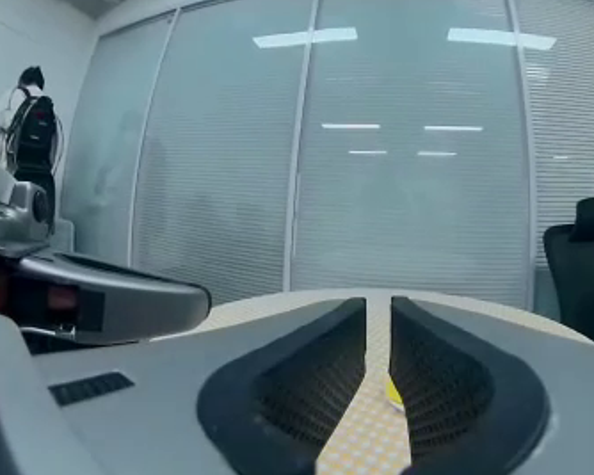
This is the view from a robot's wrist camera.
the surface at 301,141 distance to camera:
47.0 inches.
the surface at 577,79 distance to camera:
25.6 inches.
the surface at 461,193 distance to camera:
37.3 inches.
